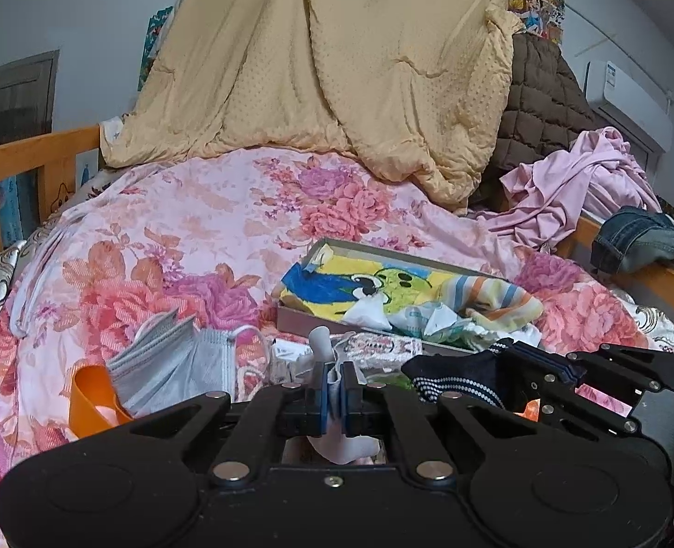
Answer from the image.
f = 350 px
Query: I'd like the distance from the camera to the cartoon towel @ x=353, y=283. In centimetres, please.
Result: 55.1 cm
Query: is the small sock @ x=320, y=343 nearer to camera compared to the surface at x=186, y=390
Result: Yes
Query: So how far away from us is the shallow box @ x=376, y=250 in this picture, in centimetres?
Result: 62.1 cm
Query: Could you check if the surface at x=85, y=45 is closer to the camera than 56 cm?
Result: No
